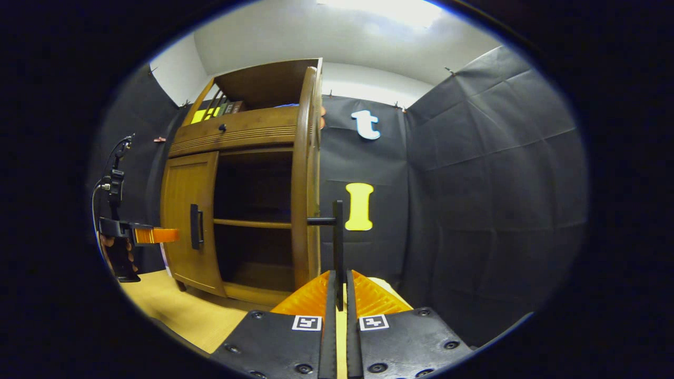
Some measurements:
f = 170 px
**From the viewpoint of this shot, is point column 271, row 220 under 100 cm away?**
yes

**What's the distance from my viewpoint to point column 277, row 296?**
41.9 cm

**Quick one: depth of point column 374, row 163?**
104.3 cm

